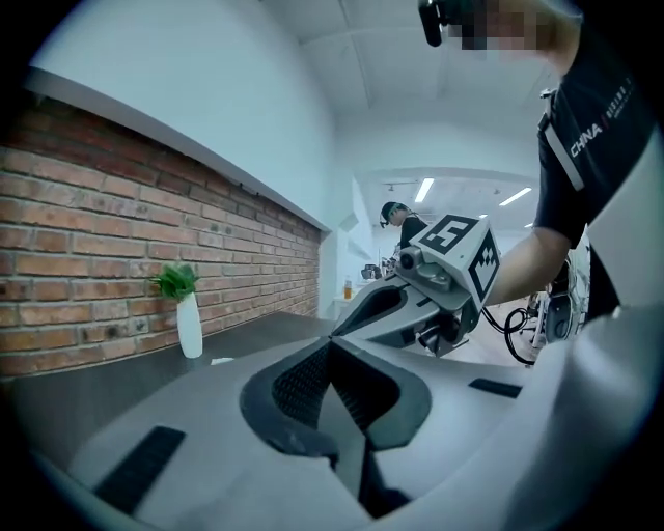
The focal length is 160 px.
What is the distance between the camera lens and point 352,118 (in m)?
1.631

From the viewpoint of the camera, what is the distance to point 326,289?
1580 mm

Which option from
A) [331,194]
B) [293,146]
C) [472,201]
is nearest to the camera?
[293,146]

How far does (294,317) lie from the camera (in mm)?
839

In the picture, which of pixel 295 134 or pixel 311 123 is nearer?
pixel 295 134

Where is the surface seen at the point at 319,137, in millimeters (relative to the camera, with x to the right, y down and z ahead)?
(-109, -1143, 1205)

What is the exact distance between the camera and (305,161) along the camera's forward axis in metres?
1.000

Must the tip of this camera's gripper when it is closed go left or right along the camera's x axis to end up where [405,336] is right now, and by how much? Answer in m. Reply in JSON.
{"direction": "right", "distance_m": 0.060}

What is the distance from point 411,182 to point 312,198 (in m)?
3.115

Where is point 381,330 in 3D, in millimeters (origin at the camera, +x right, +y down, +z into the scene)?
(45, 61, 130)

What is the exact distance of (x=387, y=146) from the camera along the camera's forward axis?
148.6 centimetres

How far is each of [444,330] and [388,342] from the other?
75 millimetres

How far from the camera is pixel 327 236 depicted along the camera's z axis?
1609mm

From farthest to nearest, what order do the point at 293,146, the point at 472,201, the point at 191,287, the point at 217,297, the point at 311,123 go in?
the point at 472,201, the point at 311,123, the point at 293,146, the point at 217,297, the point at 191,287

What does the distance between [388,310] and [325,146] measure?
5.643 feet

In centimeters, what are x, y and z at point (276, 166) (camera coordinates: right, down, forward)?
(-27.9, -49.3, 70.7)

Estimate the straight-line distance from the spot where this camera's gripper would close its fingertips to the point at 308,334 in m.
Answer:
0.609

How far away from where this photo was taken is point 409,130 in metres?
1.386

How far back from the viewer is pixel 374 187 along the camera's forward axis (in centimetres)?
344.2

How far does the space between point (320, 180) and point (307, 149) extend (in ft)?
0.944

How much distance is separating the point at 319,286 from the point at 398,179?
10.108ft

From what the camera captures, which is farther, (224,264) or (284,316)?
(284,316)

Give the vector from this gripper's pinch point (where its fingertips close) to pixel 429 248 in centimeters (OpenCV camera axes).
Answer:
(9.5, -6.8, 3.9)

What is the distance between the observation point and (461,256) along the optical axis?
4.36 inches

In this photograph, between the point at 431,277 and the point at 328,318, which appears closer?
the point at 431,277

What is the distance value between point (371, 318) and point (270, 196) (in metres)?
0.835

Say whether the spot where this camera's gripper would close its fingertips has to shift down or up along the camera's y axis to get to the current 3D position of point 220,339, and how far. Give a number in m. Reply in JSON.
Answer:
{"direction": "down", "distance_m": 0.242}
